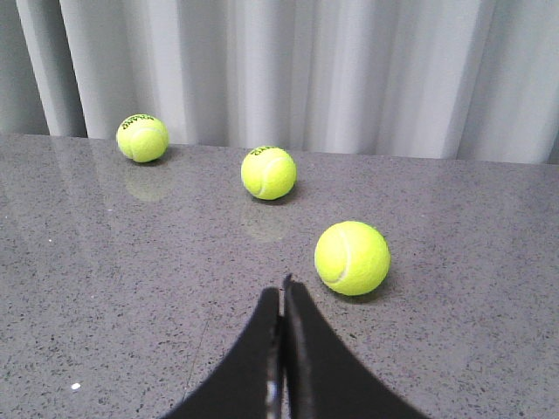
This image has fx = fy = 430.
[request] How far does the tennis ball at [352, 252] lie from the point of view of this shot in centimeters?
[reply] roughly 36.7 cm
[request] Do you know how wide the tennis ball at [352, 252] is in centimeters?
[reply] roughly 6.5 cm
